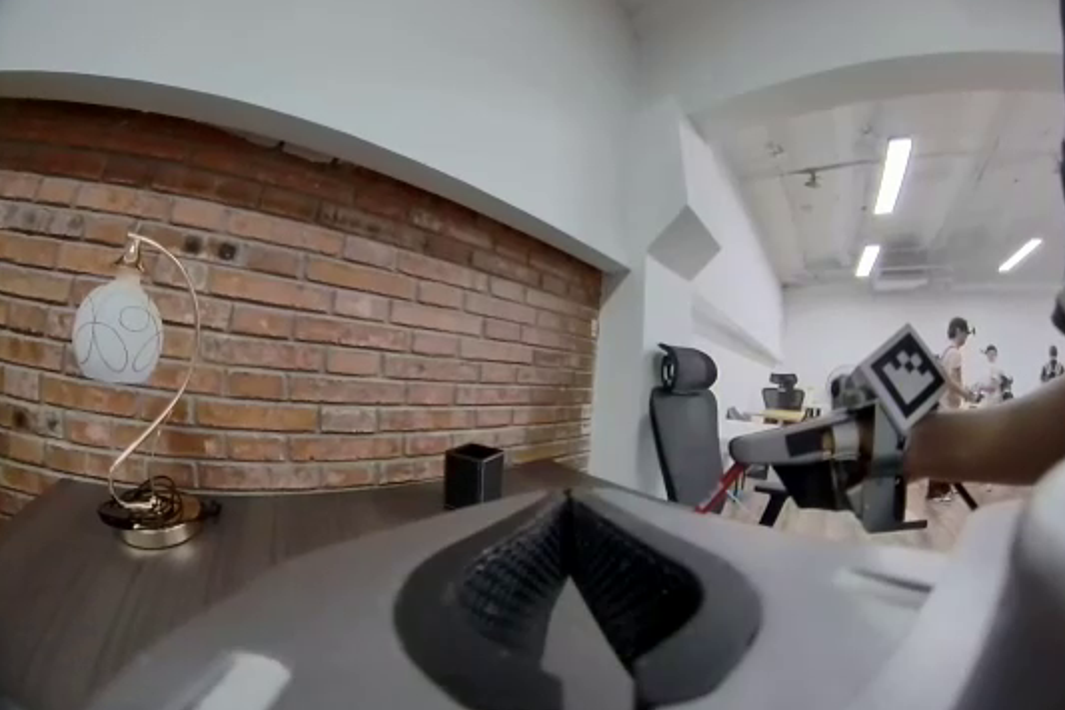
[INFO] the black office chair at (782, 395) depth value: 292.4 centimetres
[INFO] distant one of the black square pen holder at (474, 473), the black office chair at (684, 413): the black office chair
